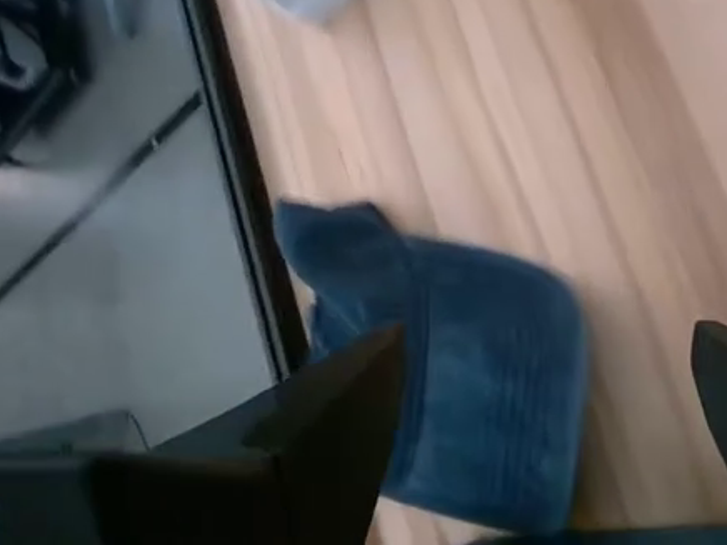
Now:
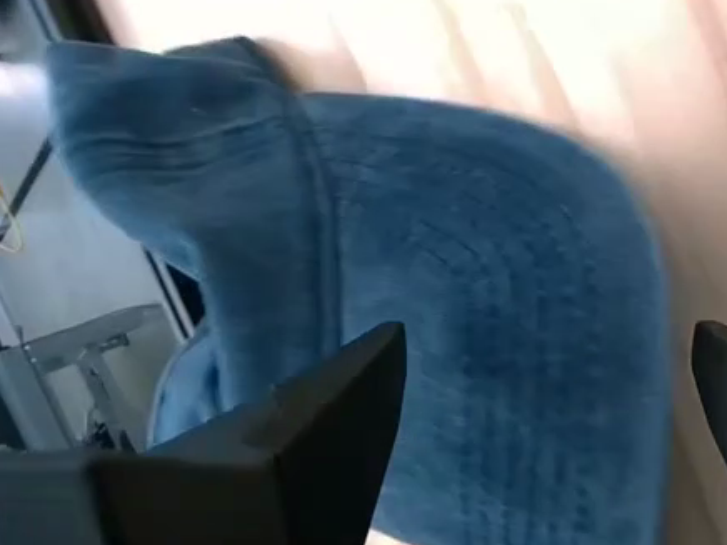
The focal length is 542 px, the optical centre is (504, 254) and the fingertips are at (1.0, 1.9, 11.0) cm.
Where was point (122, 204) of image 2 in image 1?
[327, 279]
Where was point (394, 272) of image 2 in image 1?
[460, 330]
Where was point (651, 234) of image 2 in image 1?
[582, 324]
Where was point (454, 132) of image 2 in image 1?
[489, 264]
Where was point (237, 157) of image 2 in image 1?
[375, 262]
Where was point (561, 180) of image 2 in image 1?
[541, 291]
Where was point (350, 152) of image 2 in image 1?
[435, 264]
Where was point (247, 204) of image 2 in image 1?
[383, 287]
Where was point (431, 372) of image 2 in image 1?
[475, 370]
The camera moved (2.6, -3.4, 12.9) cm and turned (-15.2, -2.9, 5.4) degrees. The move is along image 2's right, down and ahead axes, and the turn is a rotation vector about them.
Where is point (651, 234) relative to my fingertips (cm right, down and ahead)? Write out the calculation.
Same point in image 1: (582, 324)
Lens distortion: small
With the camera's turn undone = (582, 324) rotated by (15.2, 2.9, -5.4) degrees = (610, 170)
Shift in y = 170 - 234 = -64 px
Pixels from centre = 170 - 254 = -84 px
Depth = (focal length * move down - pixels from centre * move ahead) / shift = (542 * (-3.4) - (-84) * 12.9) / (-64) = (-1842.8 - (-1083.6)) / (-64) = -759.2 / (-64) = 11.9 cm
Right of the camera = (x - centre x) * depth / focal length = (651 - 504) * 11.9 / 542 = 3.2 cm
Down from the camera = (y - centre y) * depth / focal length = (234 - 254) * 11.9 / 542 = -0.4 cm
Offset = (right, down, depth) - fingertips = (3.2, -0.4, 11.9) - (1.0, 1.9, 11.0) = (2.2, -2.3, 0.9) cm
If I closed now, would that point be between the fingertips? no
